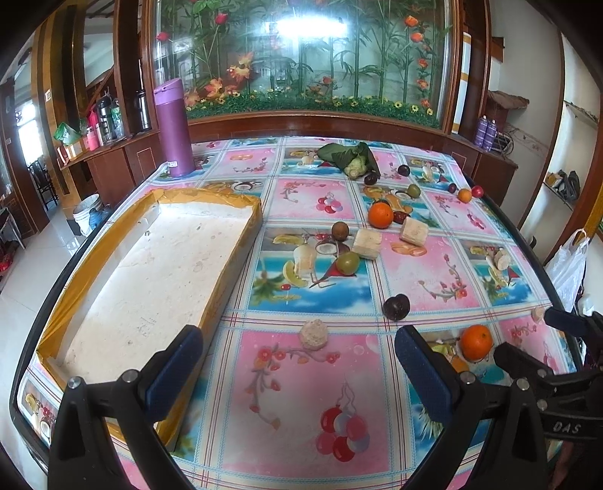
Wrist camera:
Which side of the dark plum located at x=395, y=307 do I nudge, right or left, so it ends up closer to the middle of the image?
right
Going straight to the beige chunk located at x=313, y=334 from the tall purple bottle located at x=174, y=127, does the wrist move toward the image's left or right side?
right
If this were one lens of a stereo pair, which would show the larger disparity between left and right images: the tall purple bottle located at x=174, y=127 or the beige chunk located at x=313, y=334?
the beige chunk
Suppose the beige chunk located at x=313, y=334 and the tall purple bottle located at x=174, y=127 swapped spots. In the image, which side of the beige chunk located at x=313, y=334 would the tall purple bottle located at x=174, y=127 then be on: left or right?
right
To focus on the tall purple bottle located at x=174, y=127 instead of the beige chunk located at x=313, y=334, should a photographer set the lens farther or nearer?
farther
